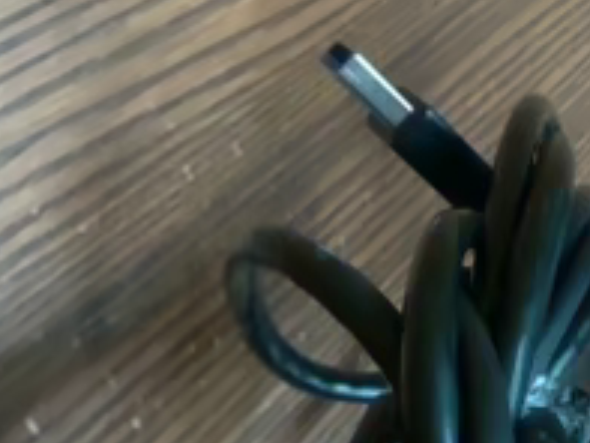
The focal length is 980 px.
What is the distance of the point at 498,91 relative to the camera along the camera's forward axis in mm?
265

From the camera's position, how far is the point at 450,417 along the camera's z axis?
0.278 ft

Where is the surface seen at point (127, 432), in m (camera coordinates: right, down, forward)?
(-0.029, 0.038, 0.191)

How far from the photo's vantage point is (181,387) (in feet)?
0.652

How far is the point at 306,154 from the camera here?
221mm

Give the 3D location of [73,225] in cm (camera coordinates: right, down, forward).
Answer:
(-3.8, 0.0, 18.6)

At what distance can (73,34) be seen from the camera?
187 mm

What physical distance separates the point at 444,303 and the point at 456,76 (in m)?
0.167

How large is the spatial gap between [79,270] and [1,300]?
0.014 metres

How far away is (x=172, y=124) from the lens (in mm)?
199

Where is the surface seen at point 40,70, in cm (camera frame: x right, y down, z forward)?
(-4.4, -2.7, 18.3)

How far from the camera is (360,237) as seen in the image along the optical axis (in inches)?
9.06

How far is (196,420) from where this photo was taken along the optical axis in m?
0.200

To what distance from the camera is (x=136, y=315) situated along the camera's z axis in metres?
0.193

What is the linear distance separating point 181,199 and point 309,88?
0.042 meters
